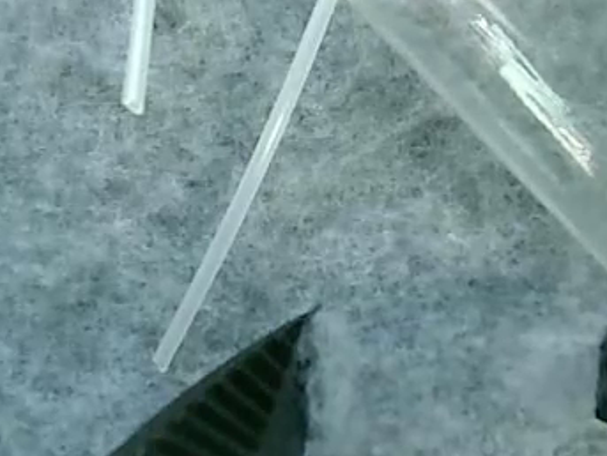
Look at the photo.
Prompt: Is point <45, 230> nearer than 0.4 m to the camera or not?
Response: Yes

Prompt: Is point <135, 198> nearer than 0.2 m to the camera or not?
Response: Yes

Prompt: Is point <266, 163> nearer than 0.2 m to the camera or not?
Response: Yes

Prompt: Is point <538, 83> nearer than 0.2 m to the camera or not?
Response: Yes

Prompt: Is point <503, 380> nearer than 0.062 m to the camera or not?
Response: No

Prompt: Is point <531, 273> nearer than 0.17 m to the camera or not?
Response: Yes

